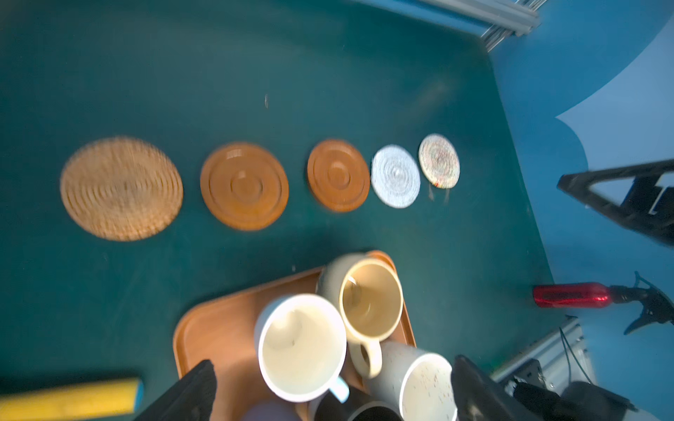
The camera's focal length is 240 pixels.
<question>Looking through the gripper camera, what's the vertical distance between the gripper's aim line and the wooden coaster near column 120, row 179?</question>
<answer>2.1 centimetres up.</answer>
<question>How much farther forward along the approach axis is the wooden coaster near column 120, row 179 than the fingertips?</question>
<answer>19.4 centimetres.</answer>
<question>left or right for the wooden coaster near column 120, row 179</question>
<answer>Left.</answer>
